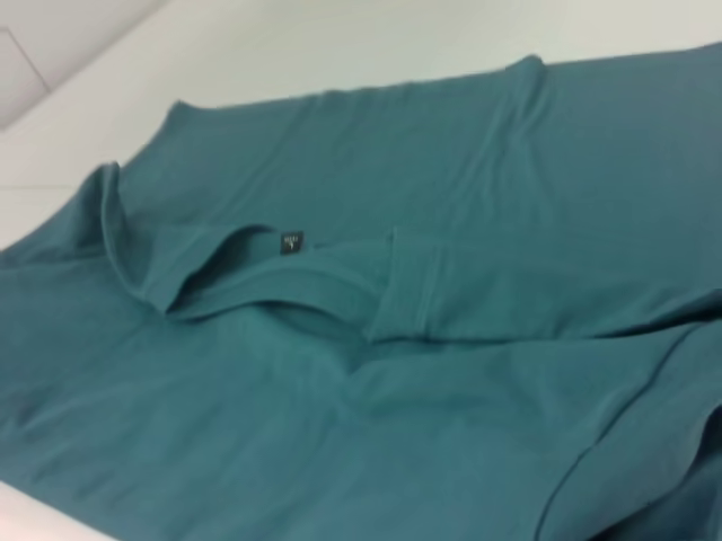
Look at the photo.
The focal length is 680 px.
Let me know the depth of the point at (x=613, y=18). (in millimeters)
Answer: Roughly 557 millimeters from the viewpoint.
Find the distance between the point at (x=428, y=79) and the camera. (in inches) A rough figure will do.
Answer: Estimated at 23 inches.
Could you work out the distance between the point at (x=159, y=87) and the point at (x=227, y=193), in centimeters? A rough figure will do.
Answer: Straight line: 34 centimeters.
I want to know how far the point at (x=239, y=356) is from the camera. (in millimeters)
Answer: Close to 389 millimeters.
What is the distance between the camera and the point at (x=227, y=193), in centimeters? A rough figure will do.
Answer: I'd estimate 55 centimeters.
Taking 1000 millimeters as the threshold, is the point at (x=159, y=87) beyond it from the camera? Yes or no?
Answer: No.
